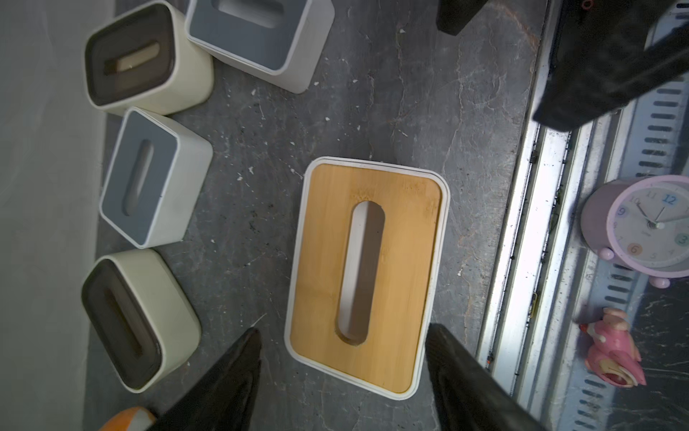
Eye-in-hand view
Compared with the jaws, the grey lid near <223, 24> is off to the left.
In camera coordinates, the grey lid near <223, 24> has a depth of 0.323 m.
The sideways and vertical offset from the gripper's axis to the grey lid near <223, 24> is 0.161 m left and 0.145 m up.
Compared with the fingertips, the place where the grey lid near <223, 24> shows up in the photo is higher.
